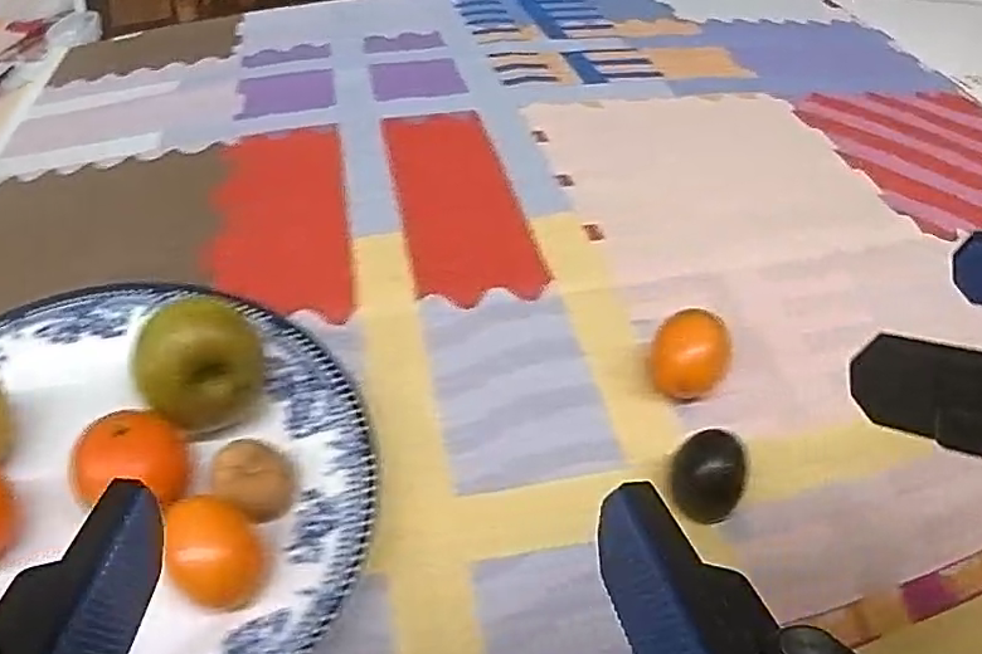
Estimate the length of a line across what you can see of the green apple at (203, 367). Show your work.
True span ~ 4.7 cm
Edges: (151, 315), (247, 411)
Span in the image = sqrt((247 - 151)**2 + (411 - 315)**2) = 136 px
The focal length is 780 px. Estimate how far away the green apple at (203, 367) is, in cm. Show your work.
Distance = focal length * true span / span in the image = 780 * 4.7 / 136 = 27.0 cm
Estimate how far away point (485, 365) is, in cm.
29.8
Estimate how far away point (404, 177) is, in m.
0.41
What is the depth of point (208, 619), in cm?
21.2
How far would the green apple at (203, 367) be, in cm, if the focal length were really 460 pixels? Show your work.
Distance = focal length * true span / span in the image = 460 * 4.7 / 136 = 15.9 cm
